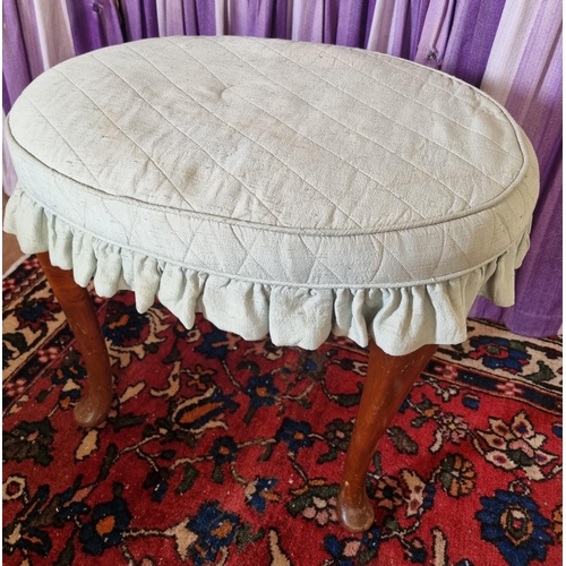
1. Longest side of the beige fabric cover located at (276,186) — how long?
573 mm.
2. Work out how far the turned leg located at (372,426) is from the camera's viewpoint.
1101 mm.
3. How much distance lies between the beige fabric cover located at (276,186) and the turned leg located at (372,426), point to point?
333 mm.
